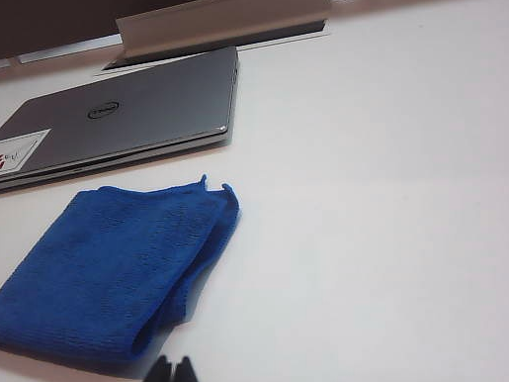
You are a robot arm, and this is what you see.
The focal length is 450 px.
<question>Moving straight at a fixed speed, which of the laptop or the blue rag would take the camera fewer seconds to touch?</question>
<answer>the blue rag</answer>
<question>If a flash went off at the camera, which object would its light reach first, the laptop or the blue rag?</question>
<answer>the blue rag</answer>
